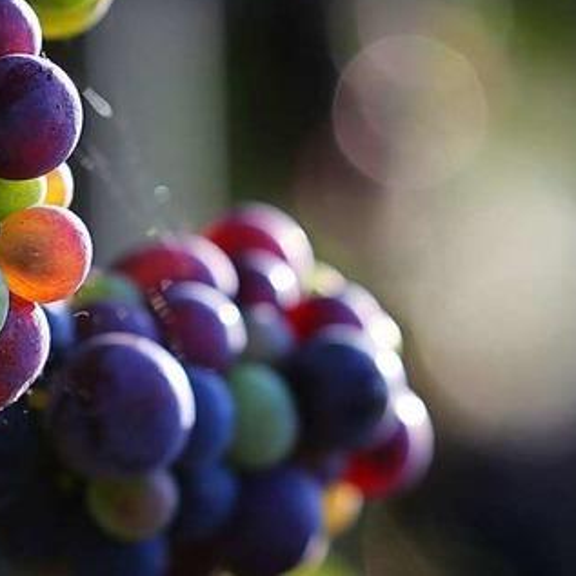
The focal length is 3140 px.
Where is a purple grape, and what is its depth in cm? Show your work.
Pixel: (120, 407)
Opposite edges: (73, 469), (164, 351)
Apparent span = √((164 − 73)² + (469 − 351)²) = 149 px
Actual span ≈ 1.6 cm
Depth = focal length × actual span / apparent span = 3140 × 1.6 / 149 = 33.7 cm
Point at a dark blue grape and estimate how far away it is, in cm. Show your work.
Pixel: (209, 418)
Opposite edges: (206, 462), (209, 371)
Apparent span = √((209 − 206)² + (462 − 371)²) = 91 px
Actual span ≈ 1.1 cm
Depth = focal length × actual span / apparent span = 3140 × 1.1 / 91 = 38.0 cm
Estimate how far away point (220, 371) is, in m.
0.373
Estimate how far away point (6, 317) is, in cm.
28.8
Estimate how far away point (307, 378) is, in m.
0.381
